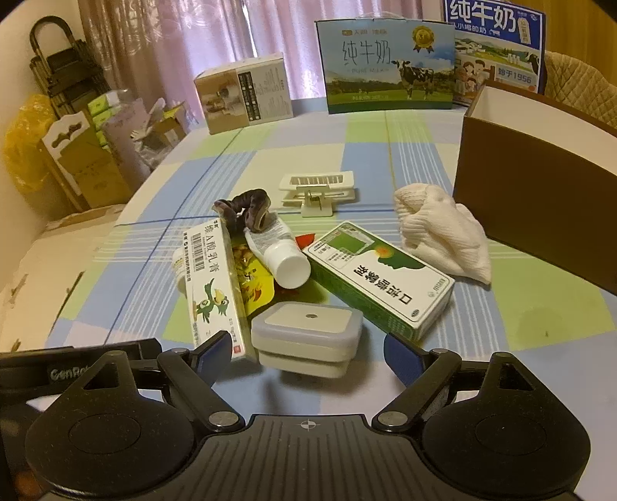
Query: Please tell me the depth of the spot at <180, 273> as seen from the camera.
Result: 24.4 centimetres
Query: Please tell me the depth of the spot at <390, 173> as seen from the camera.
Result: 35.2 centimetres
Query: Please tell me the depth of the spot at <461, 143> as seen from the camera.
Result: 20.9 centimetres
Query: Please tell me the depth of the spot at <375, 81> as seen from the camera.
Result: 46.4 centimetres
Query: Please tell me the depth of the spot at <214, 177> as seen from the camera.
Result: 41.0 centimetres
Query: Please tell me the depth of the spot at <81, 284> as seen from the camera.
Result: 29.7 centimetres
